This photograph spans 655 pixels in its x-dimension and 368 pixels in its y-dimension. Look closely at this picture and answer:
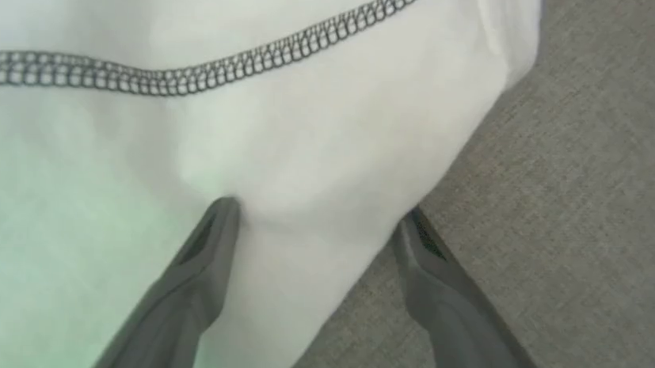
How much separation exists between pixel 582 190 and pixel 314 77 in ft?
0.263

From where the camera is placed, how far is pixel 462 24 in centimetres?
10.2

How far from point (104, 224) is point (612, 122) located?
143 millimetres

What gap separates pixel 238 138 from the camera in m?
0.107

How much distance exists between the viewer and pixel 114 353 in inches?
2.48

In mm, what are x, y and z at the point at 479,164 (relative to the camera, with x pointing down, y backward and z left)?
(-5, -109, -43)

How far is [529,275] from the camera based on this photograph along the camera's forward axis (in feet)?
0.343

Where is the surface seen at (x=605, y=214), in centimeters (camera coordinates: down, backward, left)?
(0.9, -10.6, -7.6)

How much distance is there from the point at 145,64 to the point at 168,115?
0.057 feet

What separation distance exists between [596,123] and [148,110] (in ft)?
0.418

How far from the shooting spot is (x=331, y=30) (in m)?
0.108

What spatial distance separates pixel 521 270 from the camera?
105mm

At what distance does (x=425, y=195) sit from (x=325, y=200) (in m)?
0.027

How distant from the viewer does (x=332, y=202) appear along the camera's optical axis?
9.9cm

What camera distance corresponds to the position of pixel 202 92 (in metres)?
0.109

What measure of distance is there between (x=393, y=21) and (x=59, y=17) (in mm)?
93

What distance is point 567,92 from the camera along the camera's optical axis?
111 millimetres

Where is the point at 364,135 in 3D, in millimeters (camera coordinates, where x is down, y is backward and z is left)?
(-13, -103, -10)
